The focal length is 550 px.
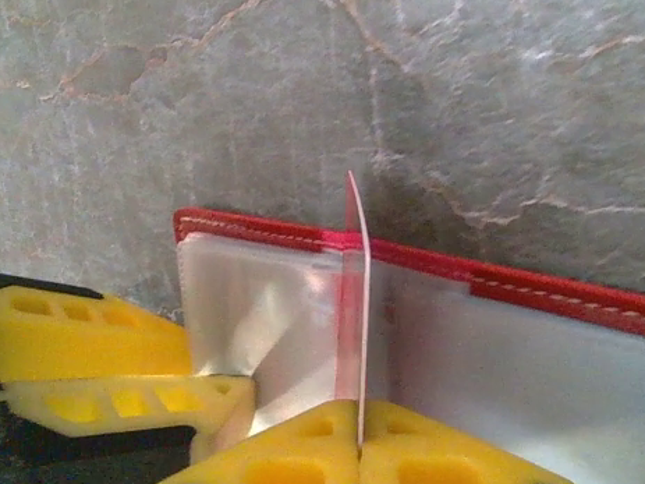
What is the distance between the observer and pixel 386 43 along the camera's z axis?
11.1 cm

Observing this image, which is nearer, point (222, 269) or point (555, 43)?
point (555, 43)

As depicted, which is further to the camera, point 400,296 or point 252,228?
point 252,228

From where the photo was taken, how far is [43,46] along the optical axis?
220 mm

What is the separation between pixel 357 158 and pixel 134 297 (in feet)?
0.409

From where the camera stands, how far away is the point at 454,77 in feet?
0.336

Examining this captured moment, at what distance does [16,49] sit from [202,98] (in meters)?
0.133

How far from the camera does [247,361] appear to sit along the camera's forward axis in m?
0.153

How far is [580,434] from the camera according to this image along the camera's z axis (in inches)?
3.75

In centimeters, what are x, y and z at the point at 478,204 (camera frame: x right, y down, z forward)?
(3.1, -0.7, 10.5)

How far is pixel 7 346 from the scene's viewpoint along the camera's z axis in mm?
138

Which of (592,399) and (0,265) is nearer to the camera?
(592,399)

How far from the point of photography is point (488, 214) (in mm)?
104

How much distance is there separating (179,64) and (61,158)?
9.5cm

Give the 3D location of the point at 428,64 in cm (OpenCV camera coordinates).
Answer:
(2.1, -3.5, 10.6)

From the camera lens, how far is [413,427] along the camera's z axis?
0.265 ft

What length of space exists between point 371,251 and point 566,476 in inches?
2.30

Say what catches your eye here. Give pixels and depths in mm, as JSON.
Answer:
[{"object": "card", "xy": [357, 296], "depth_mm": 125}]
